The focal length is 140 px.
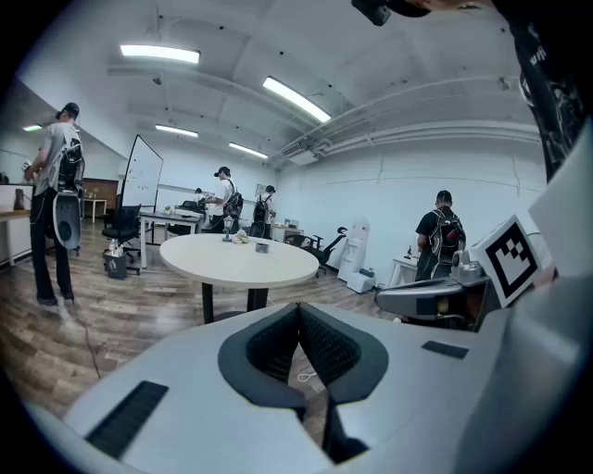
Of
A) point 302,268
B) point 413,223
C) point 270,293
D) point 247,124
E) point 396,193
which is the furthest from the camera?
point 247,124

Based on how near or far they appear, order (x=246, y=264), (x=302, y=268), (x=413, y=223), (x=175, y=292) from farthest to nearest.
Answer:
1. (x=413, y=223)
2. (x=175, y=292)
3. (x=302, y=268)
4. (x=246, y=264)

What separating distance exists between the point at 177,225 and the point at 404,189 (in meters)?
4.488

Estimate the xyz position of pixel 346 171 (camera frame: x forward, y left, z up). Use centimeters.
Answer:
(333.8, -129.0, 169.4)

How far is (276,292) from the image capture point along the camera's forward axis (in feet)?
6.217

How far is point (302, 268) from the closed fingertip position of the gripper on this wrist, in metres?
0.630

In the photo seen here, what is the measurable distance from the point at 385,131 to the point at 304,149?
2.220 m

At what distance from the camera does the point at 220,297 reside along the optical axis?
1.491 meters

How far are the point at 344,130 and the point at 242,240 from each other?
3772 millimetres

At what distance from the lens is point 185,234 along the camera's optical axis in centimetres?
229.1

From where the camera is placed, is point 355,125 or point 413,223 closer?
point 413,223

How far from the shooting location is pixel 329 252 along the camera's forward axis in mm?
2852

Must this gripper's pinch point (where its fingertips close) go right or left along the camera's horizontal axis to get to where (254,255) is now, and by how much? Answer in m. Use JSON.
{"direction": "left", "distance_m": 0.252}

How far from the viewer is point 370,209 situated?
2774 millimetres

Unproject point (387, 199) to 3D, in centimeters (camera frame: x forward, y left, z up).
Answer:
(247.9, -183.4, 75.1)

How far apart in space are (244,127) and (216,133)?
3.715 feet

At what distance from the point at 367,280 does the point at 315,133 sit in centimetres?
383.1

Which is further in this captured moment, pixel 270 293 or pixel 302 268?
pixel 270 293

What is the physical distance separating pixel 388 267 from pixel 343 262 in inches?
35.68

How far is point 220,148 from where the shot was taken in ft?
14.147

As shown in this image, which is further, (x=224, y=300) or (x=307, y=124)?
(x=307, y=124)

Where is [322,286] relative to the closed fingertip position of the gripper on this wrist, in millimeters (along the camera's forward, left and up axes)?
(2261, -460, -826)

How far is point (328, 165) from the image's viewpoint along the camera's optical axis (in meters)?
3.833

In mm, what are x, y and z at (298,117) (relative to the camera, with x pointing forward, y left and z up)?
(2713, -59, 2827)

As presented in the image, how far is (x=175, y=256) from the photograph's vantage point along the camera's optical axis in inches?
20.46

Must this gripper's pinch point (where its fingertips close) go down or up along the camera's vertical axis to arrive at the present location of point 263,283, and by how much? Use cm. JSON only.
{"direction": "down", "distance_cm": 11.9}

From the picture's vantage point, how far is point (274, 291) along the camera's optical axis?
1.916 meters
